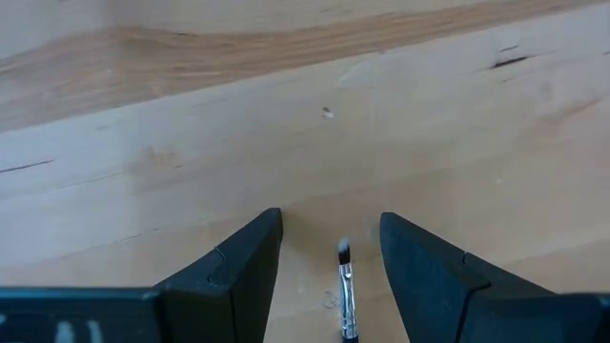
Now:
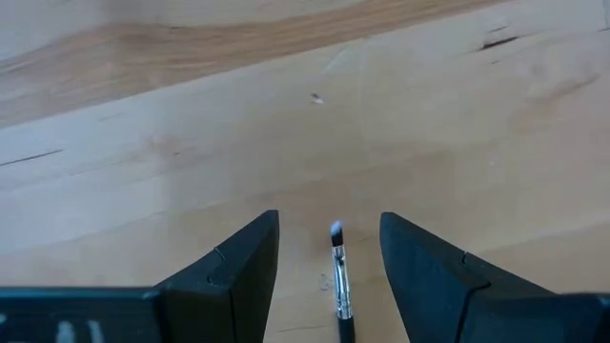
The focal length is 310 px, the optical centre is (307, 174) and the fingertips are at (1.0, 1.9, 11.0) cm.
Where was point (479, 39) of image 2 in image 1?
[491, 58]
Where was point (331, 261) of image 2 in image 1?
[337, 279]
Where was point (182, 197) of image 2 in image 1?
[181, 213]
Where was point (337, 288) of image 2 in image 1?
[343, 306]
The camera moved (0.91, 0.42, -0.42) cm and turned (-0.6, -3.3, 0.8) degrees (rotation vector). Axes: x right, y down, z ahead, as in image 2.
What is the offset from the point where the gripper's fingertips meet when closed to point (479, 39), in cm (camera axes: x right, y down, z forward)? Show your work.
Match in image 1: (491, 58)
Lens distortion: small
Corrected for the turn = (491, 58) rotated by (0.6, 3.3, -0.8) degrees = (515, 47)
Disparity in x = 515 − 479 = 36 px
Pixels from centre = 515 − 307 = 208 px
Depth = (focal length × move right − pixels from centre × move ahead) ÷ disparity = (310 × 0.91 − 208 × (-0.42)) ÷ 36 = (282.1 − (-87.36)) ÷ 36 = 369.46 ÷ 36 = 10.3 cm
Right of the camera ≈ 5.9 cm
Down from the camera ≈ -4.5 cm
From the fingertips = (right, down, depth) − fingertips = (5.9, -4.5, 10.3) − (1.0, 1.9, 11.0) = (4.9, -6.4, -0.7) cm
If I closed now, would that point be between the fingertips? no
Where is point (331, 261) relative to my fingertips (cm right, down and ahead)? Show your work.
Match in image 1: (337, 279)
Lens distortion: small
Corrected for the turn = (337, 279) rotated by (0.6, 3.3, -0.8) degrees = (356, 276)
Disparity in x = 356 − 331 = 25 px
Pixels from centre = 356 − 307 = 49 px
Depth = (focal length × move right − pixels from centre × move ahead) ÷ disparity = (310 × 0.91 − 49 × (-0.42)) ÷ 25 = (282.1 − (-20.58)) ÷ 25 = 302.68 ÷ 25 = 12.1 cm
Right of the camera = (x − centre x) × depth ÷ focal length = (331 − 307) × 12.1 ÷ 310 = 0.9 cm
Down from the camera = (y − centre y) × depth ÷ focal length = (261 − 174) × 12.1 ÷ 310 = 3.4 cm
From the fingertips = (right, down, depth) − fingertips = (0.9, 3.4, 12.1) − (1.0, 1.9, 11.0) = (-0.1, 1.5, 1.1) cm
If I closed now, would that point be between the fingertips? no
